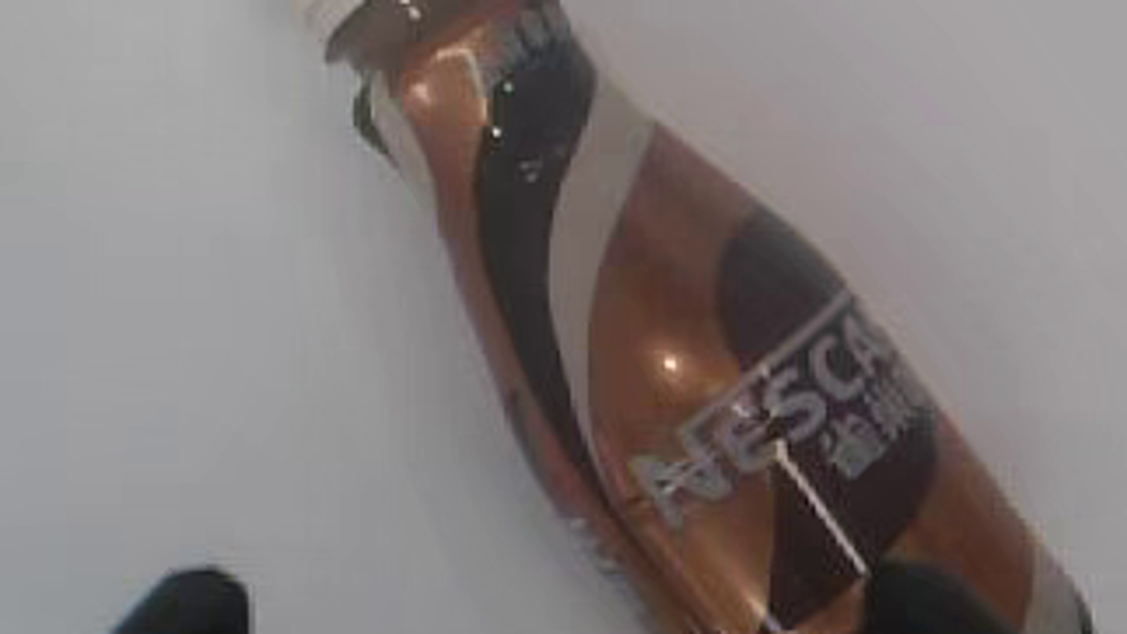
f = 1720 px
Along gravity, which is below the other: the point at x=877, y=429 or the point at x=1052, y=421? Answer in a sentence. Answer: The point at x=1052, y=421 is lower.
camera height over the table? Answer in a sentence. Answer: The camera is at 0.299 metres.
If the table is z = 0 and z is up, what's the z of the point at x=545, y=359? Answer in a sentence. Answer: It's 0.046 metres up.
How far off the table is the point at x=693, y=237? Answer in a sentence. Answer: It's 0.048 metres up.
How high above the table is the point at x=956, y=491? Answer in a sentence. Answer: It's 0.047 metres up.
